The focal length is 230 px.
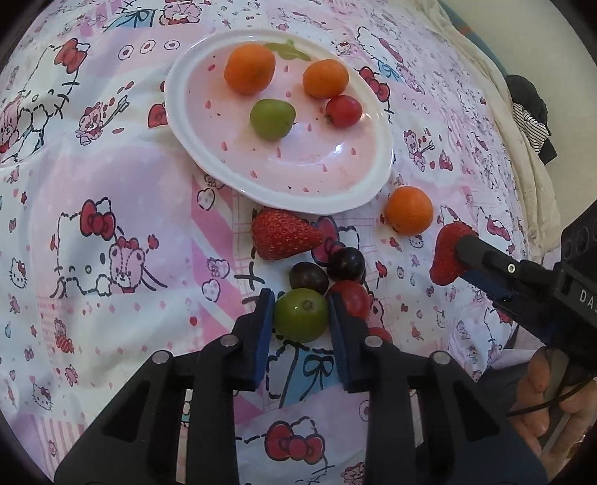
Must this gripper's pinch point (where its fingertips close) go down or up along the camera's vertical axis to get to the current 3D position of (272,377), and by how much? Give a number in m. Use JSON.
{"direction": "down", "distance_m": 0.041}

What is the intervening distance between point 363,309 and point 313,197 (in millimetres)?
78

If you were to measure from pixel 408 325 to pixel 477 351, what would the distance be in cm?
14.3

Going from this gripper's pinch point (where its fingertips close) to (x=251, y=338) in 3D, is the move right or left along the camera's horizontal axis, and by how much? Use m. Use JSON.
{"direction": "left", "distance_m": 0.018}

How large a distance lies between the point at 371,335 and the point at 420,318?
5.03 inches

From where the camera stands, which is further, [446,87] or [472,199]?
[446,87]

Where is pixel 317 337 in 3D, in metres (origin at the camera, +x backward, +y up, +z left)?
(-0.113, -0.051, -0.009)

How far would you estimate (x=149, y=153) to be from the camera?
0.108 metres

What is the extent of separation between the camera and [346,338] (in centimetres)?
8.1

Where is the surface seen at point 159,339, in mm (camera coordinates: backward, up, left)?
(-98, -54, 76)

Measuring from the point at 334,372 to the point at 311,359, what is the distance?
2.5 cm

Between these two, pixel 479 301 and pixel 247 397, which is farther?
pixel 479 301

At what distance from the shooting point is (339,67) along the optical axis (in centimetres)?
16.4

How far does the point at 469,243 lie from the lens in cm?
11.2

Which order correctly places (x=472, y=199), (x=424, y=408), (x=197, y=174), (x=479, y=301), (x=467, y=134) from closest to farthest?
1. (x=424, y=408)
2. (x=197, y=174)
3. (x=479, y=301)
4. (x=472, y=199)
5. (x=467, y=134)

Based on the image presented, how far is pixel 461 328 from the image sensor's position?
20.8 cm

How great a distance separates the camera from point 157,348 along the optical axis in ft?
0.315

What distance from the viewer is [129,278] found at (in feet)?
0.321

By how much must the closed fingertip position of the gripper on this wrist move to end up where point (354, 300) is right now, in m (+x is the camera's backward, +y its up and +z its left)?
(0.000, -0.002, -0.032)

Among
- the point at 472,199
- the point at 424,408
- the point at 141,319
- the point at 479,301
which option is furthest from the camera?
the point at 472,199

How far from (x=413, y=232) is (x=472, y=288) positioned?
0.476 ft

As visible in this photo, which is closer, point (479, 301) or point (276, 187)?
point (276, 187)

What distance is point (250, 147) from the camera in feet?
0.510

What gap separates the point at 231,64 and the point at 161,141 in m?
0.079

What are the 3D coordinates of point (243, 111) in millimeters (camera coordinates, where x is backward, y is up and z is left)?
(-157, 101, 45)

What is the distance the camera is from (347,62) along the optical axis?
0.661 ft

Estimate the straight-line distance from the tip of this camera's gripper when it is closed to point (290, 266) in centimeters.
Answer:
2.5
